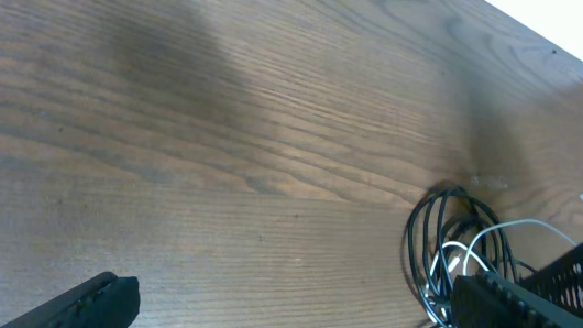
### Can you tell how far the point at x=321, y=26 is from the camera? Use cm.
I'd estimate 37 cm.

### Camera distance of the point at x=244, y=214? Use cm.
It's 28 cm away.

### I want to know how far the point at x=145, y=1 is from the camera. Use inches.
It's 11 in away.

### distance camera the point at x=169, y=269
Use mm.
About 246 mm from the camera.

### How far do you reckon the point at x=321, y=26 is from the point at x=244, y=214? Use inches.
Around 8 in.

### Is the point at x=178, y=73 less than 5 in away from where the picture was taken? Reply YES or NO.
NO

